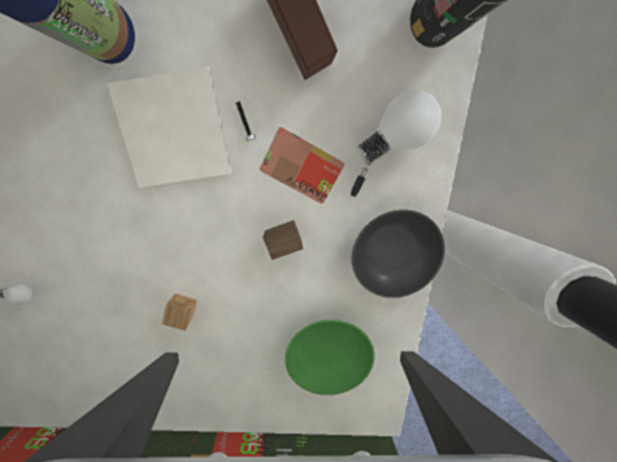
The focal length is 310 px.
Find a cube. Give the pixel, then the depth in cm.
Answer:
(179, 312), 36.9 cm

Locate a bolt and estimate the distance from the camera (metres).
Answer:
(244, 122), 0.346 metres

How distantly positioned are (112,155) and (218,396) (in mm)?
359

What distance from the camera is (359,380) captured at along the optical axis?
0.41 metres

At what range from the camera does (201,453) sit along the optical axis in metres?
0.47

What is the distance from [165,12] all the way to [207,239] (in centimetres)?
23.6

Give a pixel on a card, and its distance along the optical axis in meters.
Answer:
(302, 165), 0.367 meters

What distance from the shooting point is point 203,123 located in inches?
13.46

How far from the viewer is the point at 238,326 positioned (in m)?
0.41

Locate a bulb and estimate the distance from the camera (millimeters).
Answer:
[403,126], 315 millimeters

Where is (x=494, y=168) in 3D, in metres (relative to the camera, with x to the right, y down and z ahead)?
(0.415, -0.135, 0.731)

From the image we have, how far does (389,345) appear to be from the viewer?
432 millimetres

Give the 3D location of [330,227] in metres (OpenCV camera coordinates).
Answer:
(0.027, -0.001, 0.387)

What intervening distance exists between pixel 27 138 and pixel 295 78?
1.002ft

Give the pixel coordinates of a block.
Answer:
[282,239]

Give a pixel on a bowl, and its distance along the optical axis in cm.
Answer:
[398, 253], 39.6 cm

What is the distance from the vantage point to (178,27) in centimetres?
32.9

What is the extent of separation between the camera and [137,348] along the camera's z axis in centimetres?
41.1

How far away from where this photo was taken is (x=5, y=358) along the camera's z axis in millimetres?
403
